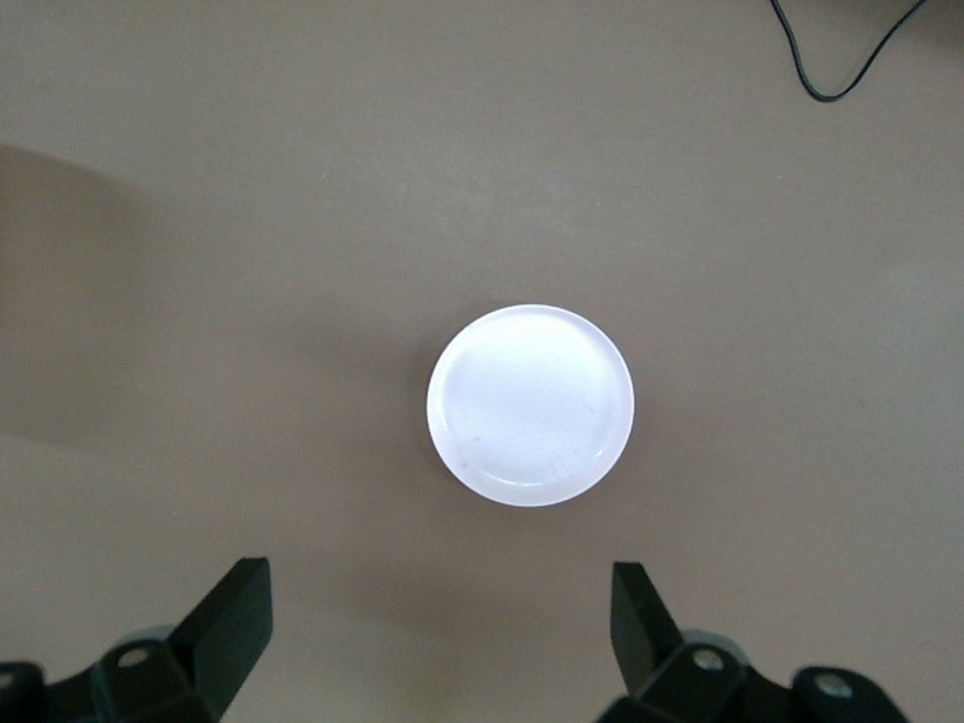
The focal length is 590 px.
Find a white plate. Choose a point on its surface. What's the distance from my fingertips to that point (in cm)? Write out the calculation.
Where the fingertips would meet: pixel (447, 576), depth ≈ 16.4 cm
White plate: pixel (530, 387), depth ≈ 53.1 cm
Forward = object depth - fingertip depth = 53.1 - 16.4 = 36.7 cm
Right of the fingertips ≈ 5.2 cm
Down from the fingertips ≈ -3.8 cm
Total distance = sqrt(forward^2 + right^2 + down^2) = sqrt(36.7^2 + 5.2^2 + (-3.8)^2) = 37.3 cm
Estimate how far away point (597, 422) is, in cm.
53.6
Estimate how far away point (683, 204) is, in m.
0.512
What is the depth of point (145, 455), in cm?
55.1
